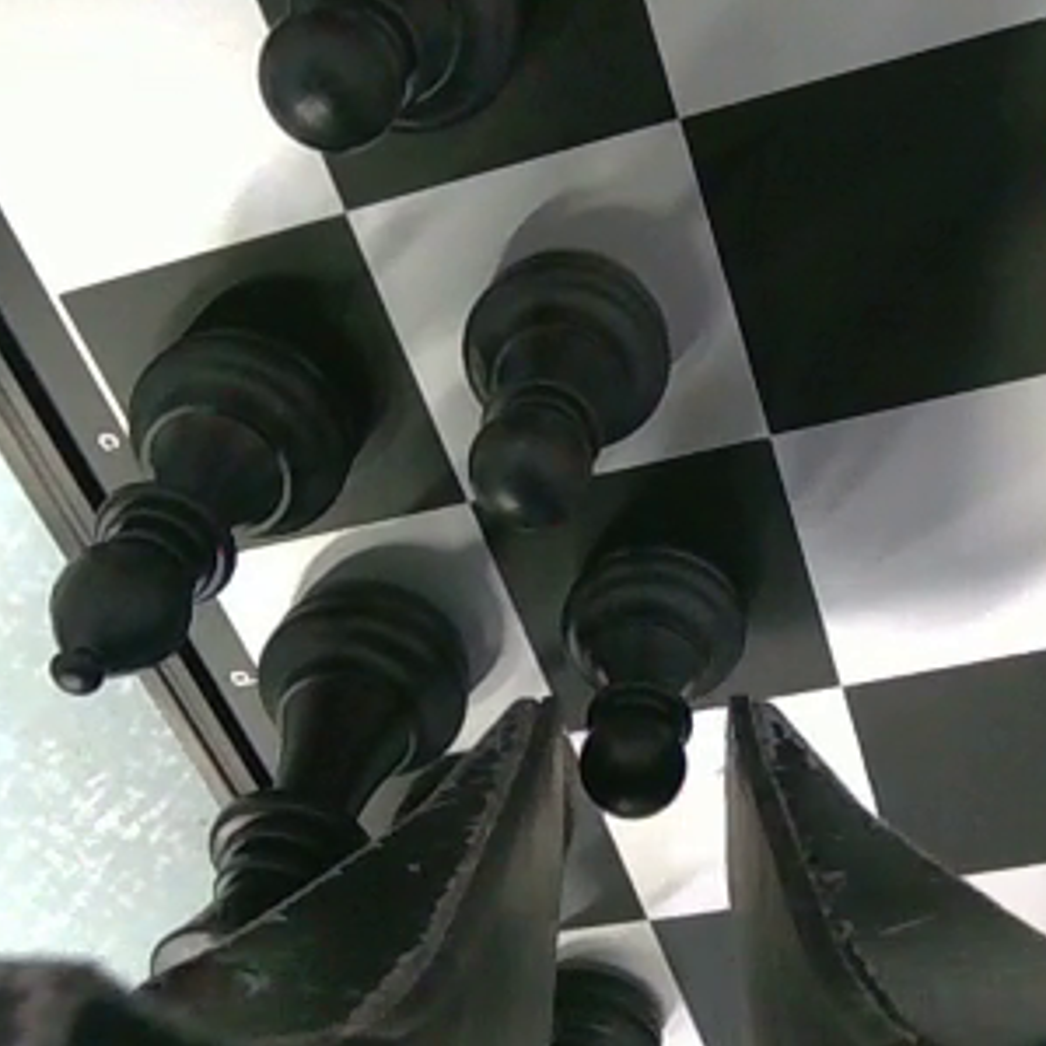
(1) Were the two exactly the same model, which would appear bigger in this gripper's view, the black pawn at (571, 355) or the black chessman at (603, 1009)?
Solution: the black pawn
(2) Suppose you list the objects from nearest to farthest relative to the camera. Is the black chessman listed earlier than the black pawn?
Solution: no
